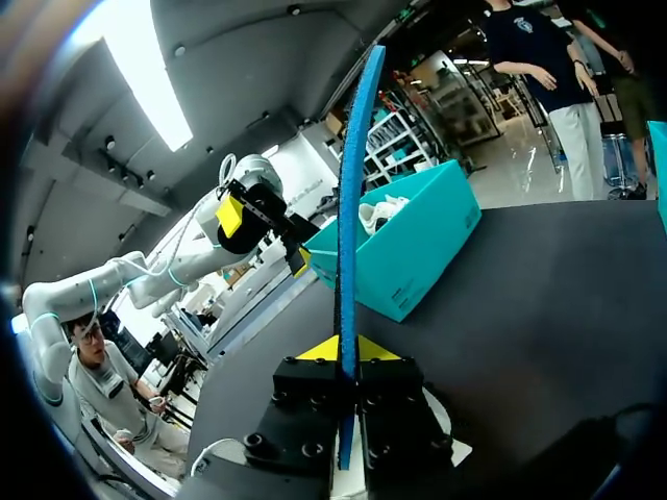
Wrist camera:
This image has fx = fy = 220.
Operator: How much farther off is the point at (243, 114) than the point at (263, 427) (mm)? Tell me briefly.
Robot: Just about 3219 millimeters.
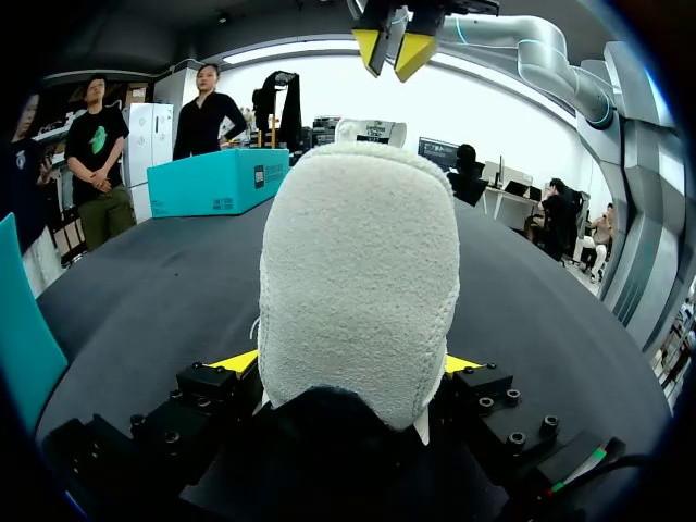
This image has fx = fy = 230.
Operator: How much farther off is the point at (521, 227) than the point at (310, 108) (mm)? Tell me briefly.
Robot: Just about 466 millimeters.
